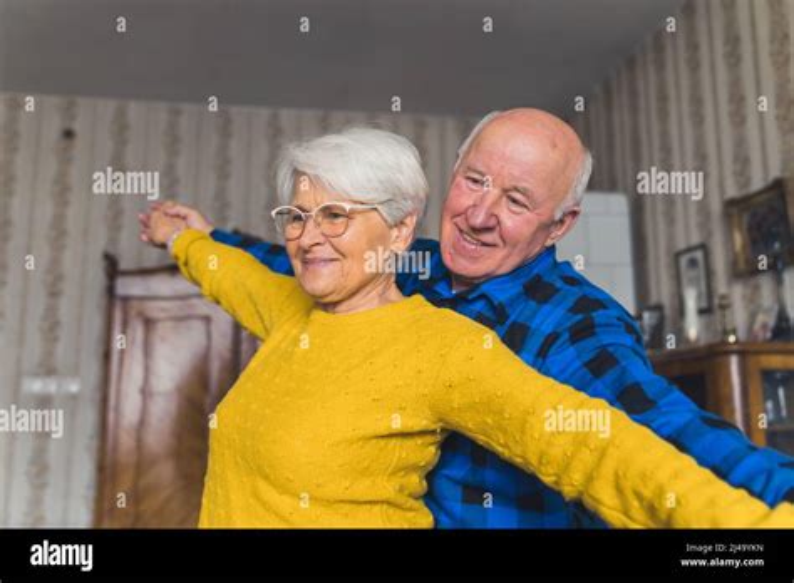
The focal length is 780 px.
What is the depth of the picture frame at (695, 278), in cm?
223.0
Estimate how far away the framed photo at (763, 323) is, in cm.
186.9
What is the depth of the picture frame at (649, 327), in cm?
233.8
